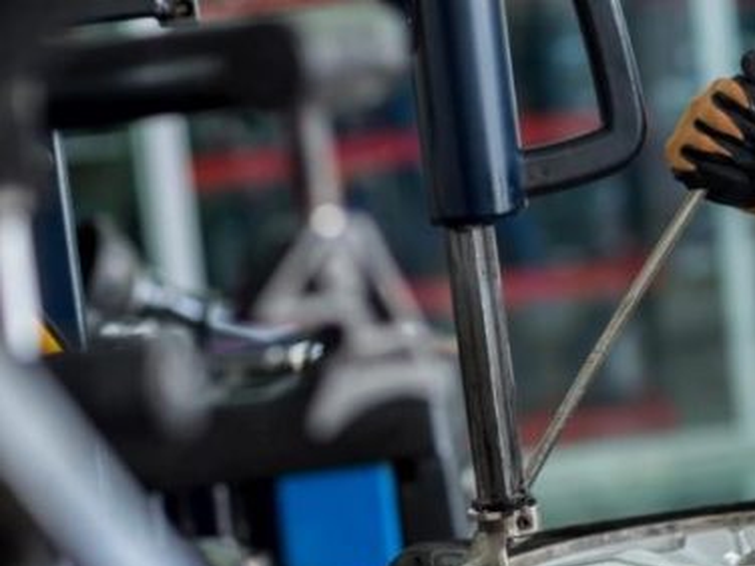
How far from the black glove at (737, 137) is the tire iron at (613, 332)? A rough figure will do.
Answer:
32 centimetres
